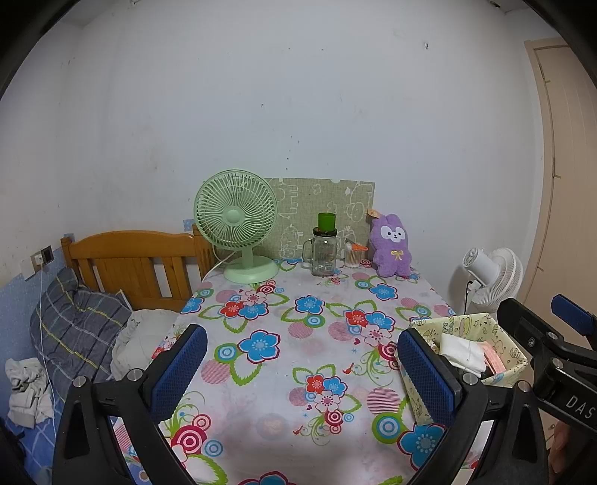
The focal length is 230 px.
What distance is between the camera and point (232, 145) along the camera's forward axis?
670 mm

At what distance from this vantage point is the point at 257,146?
67.8 cm

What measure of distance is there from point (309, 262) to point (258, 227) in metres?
0.287

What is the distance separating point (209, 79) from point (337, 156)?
0.538m

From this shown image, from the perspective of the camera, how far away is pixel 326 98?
615 mm

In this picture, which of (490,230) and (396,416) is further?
(490,230)

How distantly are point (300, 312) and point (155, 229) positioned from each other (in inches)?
26.00

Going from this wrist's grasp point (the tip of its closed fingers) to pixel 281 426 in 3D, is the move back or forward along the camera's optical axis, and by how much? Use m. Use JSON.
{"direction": "forward", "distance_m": 0.137}

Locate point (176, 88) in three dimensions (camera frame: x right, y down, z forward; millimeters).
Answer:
(-447, -617, 558)

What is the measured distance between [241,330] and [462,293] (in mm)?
1033

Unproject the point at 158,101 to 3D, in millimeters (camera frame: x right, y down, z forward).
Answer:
(-526, -588, 567)

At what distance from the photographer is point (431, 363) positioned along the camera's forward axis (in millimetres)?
78

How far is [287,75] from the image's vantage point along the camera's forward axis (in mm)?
577

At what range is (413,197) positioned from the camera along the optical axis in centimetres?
75.2

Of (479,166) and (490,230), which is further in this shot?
(490,230)

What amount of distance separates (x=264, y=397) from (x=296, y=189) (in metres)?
0.624

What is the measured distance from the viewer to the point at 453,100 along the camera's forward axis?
583 mm

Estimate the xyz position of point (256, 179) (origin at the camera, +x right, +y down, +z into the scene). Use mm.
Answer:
(-107, -195, 521)

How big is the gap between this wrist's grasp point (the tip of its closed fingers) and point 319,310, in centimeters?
42.4

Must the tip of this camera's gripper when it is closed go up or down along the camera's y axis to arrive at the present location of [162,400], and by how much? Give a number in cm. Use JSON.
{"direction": "down", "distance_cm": 1.7}

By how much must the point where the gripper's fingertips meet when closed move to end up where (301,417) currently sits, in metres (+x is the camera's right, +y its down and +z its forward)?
(0.001, 0.197, 0.153)

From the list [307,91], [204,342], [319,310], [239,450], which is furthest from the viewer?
[307,91]

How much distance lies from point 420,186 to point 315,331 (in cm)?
64.5

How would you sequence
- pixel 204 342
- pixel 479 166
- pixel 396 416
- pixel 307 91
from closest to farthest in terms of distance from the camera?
pixel 204 342 → pixel 396 416 → pixel 307 91 → pixel 479 166

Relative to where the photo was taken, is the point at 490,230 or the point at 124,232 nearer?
the point at 124,232

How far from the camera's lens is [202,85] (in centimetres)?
56.6

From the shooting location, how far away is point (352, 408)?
29.6 centimetres
